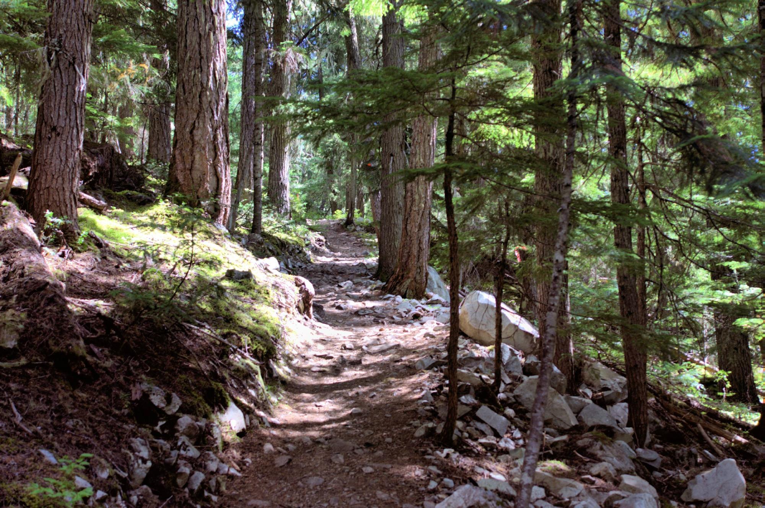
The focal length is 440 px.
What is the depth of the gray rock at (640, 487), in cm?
399.6
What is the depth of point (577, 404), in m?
5.62
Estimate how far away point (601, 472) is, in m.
4.22
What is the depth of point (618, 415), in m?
5.96
